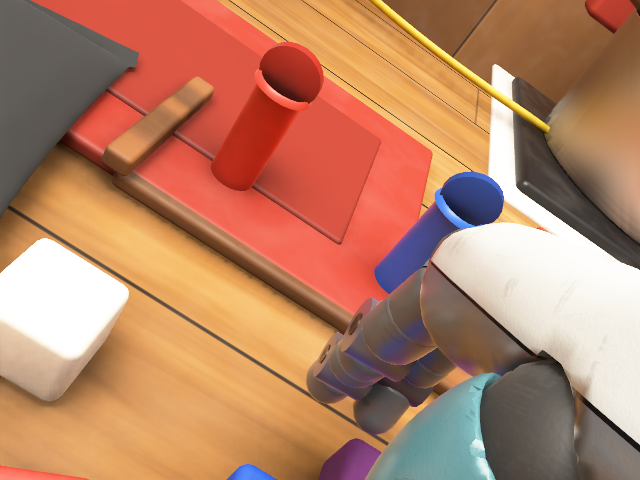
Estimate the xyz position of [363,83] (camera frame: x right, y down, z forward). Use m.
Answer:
(0.043, -0.156, 0.612)

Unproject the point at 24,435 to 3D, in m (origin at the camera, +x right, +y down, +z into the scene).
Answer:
(-0.108, 0.071, 0.224)

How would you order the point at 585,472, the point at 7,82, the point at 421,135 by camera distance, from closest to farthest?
1. the point at 585,472
2. the point at 7,82
3. the point at 421,135

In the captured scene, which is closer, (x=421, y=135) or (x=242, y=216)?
(x=242, y=216)

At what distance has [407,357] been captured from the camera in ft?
0.63

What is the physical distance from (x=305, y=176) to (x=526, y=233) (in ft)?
0.93

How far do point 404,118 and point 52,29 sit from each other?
35.2cm

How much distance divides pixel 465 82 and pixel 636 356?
0.76 meters

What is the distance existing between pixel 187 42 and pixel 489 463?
0.42 metres

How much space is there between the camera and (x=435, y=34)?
3.874 feet

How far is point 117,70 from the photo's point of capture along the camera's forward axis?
1.210 feet

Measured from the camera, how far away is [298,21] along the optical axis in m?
0.63

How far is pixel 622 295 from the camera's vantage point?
9.3 cm

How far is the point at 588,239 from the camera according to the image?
63.6 cm

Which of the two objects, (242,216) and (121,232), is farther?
(242,216)

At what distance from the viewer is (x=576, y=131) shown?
687mm

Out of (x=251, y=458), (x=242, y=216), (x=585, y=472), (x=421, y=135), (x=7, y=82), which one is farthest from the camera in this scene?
(x=421, y=135)

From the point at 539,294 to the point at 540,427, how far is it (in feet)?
0.09

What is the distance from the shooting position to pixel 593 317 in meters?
0.09

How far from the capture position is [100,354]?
0.859ft

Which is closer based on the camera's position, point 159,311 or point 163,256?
point 159,311

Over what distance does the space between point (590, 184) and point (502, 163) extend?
10.4 centimetres

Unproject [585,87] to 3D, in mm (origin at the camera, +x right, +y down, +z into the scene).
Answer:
(301, -173, 697)
